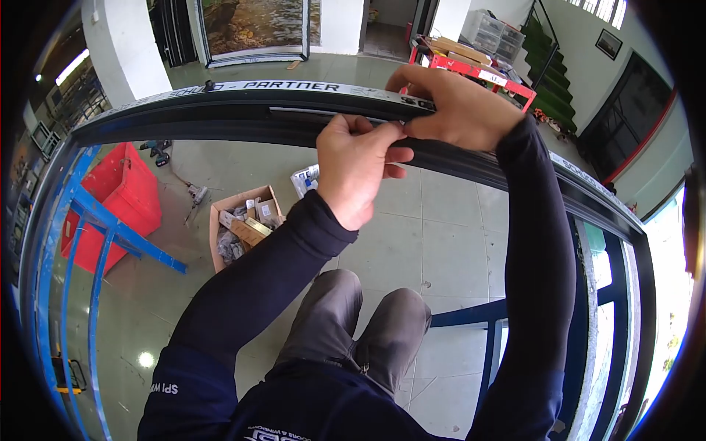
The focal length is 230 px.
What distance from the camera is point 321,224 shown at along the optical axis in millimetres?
187

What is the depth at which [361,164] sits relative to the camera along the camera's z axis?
19.1cm

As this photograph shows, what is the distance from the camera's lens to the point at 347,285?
0.68m

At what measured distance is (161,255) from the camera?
2.316 ft

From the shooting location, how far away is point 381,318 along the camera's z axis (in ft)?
1.98

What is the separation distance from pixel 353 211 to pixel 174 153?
178.5cm

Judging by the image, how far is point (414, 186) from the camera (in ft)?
4.14

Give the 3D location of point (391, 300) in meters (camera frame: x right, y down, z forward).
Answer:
(0.110, 0.235, 0.651)

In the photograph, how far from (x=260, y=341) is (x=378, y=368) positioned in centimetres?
57.0

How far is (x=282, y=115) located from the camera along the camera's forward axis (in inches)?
10.15

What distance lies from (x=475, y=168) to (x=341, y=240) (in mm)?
210

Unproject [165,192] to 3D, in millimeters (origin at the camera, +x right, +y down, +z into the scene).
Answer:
(-1219, -191, 1081)

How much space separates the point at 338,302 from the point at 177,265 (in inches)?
32.13

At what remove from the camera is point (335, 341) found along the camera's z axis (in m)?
0.53

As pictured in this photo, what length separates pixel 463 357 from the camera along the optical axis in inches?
32.12

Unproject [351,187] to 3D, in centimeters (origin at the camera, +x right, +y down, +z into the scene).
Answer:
(-0.2, -2.9, 18.9)
